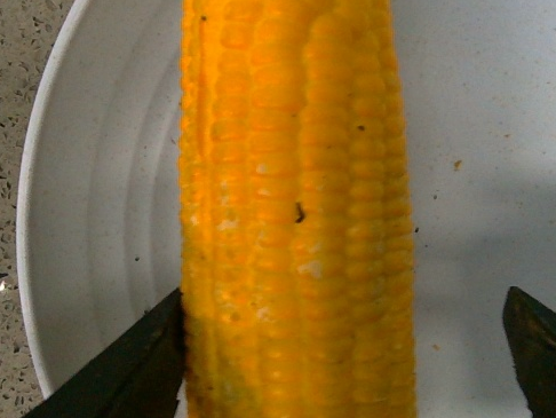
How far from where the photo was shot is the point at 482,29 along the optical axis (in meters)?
0.11

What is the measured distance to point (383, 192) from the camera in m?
0.08

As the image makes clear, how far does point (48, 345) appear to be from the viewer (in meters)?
0.11

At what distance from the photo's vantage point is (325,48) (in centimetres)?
7.5

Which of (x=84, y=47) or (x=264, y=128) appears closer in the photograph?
(x=264, y=128)

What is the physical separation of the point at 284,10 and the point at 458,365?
10.3 cm

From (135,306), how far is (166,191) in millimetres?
31

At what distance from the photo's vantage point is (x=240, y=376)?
7.9 cm

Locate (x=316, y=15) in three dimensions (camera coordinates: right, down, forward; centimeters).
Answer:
(0.6, -3.2, 7.5)

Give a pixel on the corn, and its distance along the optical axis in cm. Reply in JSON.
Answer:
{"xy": [294, 202], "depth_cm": 7.5}

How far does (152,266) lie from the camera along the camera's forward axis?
4.80 inches

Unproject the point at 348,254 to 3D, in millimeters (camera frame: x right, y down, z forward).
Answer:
(12, 8, 77)

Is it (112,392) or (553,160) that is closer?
(112,392)

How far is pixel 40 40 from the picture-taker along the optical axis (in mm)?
128

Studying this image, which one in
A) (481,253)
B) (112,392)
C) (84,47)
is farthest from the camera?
(481,253)

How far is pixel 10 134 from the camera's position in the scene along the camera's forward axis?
13.2 cm

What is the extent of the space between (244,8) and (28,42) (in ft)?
0.28
